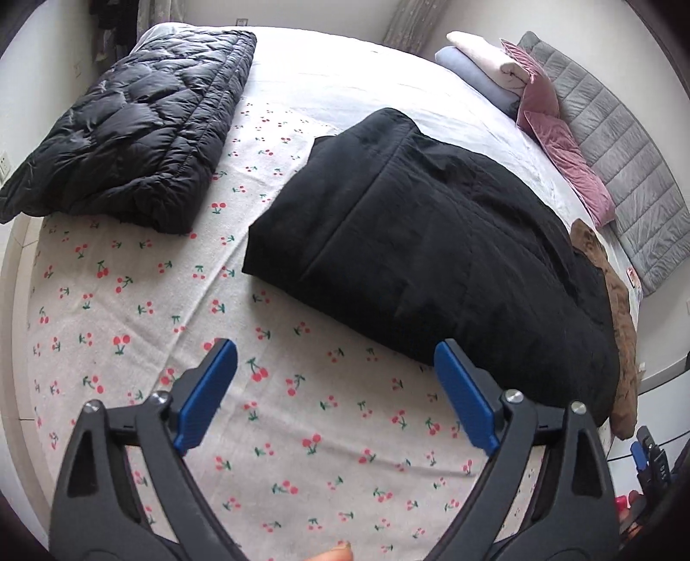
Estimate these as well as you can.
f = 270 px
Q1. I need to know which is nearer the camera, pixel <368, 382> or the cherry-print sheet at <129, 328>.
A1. the cherry-print sheet at <129, 328>

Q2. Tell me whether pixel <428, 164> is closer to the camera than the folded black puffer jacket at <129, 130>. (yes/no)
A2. no

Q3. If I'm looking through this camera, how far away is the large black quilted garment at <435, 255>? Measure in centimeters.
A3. 21.3 centimeters

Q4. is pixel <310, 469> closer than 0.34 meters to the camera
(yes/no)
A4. yes

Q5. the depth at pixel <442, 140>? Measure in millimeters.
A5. 470 millimeters

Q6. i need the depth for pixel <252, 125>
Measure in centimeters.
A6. 32.2 centimeters

